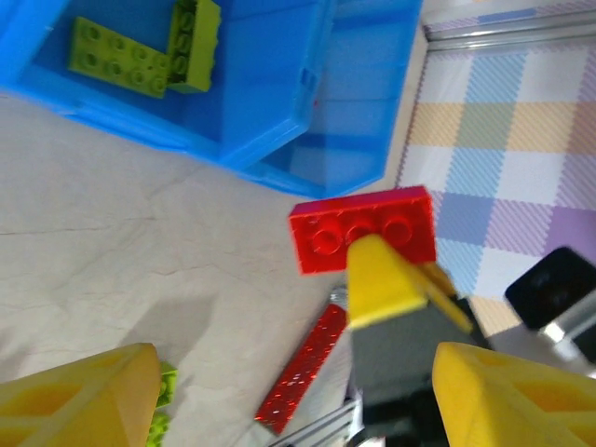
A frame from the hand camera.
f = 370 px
Taking its longest dimension, the lime-green brick at pixel (104, 55) measures about 65mm.
Width-wise, the lime-green brick at pixel (104, 55) comes in at 33mm.
Between the blue bin at pixel (255, 109) and the lime-green brick at pixel (104, 55), the distance is 101mm.
In camera coordinates, the blue bin at pixel (255, 109) has a depth of 254mm.
